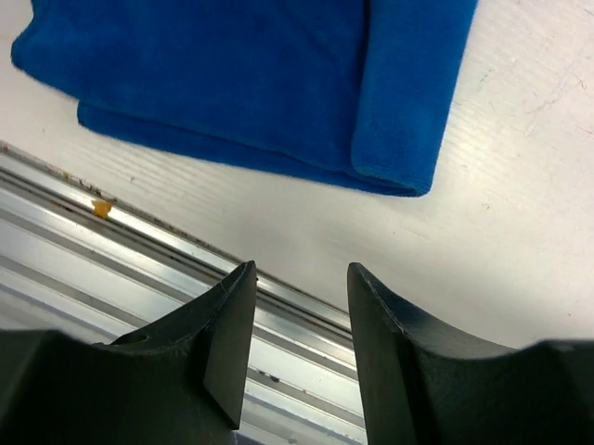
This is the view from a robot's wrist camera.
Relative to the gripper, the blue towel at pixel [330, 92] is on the right.
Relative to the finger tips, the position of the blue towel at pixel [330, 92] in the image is higher.
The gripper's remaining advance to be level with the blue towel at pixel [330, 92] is 3.9 in.
